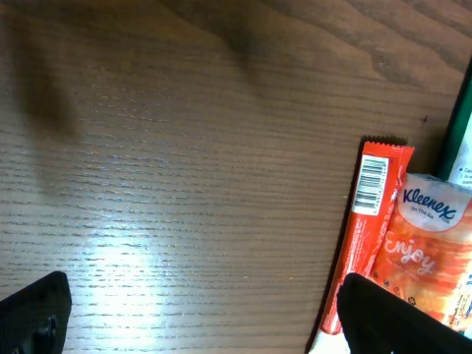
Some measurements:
Prompt: In the left-right direction, how far is the packet located at (449, 232) from the fingers?
(A) 0.123 m to the left
(B) 0.123 m to the right
Response: B

Prompt: gripper pushed 0.035 m where it points... still short of the packet located at (449, 232)?
(A) No
(B) Yes
Response: B

